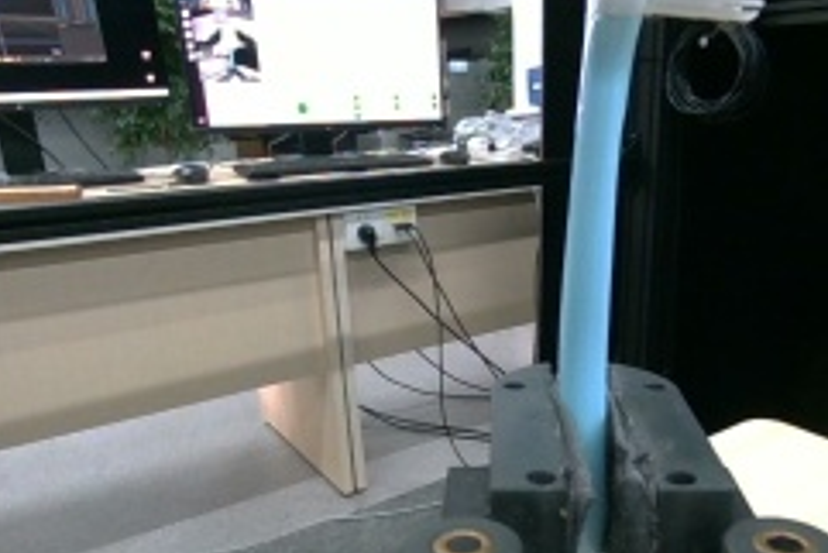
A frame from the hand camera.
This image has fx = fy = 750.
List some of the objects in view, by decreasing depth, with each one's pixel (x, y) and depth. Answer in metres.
green plant: [499, 56]; 4.765 m
white power strip: [389, 224]; 1.618 m
coiled black cable: [692, 60]; 1.270 m

